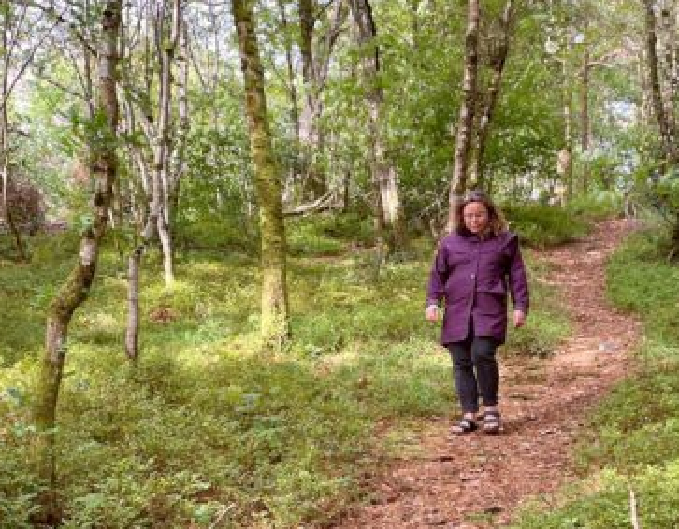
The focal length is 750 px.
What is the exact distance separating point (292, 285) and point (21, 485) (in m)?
8.23

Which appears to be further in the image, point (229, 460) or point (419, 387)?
point (419, 387)

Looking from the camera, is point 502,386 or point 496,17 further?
point 496,17

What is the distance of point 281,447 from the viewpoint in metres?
6.61

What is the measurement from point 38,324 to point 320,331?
4109 millimetres

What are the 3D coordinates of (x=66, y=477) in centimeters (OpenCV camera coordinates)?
(-203, 159, 575)

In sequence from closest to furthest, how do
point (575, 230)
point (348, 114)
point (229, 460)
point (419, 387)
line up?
point (229, 460)
point (419, 387)
point (348, 114)
point (575, 230)

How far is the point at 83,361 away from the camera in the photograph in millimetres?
9060

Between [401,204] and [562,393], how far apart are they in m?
9.73

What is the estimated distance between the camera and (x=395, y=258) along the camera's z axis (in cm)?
1568

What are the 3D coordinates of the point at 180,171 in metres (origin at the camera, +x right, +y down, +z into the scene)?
(-3.23, -1.91, 15.48)

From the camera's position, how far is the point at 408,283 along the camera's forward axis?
13487 mm

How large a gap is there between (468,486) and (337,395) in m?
2.24

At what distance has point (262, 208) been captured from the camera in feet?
31.9

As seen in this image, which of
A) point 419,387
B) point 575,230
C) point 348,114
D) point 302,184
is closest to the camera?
point 419,387

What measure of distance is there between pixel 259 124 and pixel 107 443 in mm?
4592

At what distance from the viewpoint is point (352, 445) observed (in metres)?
6.81

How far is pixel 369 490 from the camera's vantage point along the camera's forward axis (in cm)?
609

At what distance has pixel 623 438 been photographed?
20.6 ft

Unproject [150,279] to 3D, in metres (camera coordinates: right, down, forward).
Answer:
(-3.49, 0.28, 14.14)

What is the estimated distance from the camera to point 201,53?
64.1 ft

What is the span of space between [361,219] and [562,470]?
47.4ft

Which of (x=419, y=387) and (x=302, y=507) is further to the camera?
(x=419, y=387)
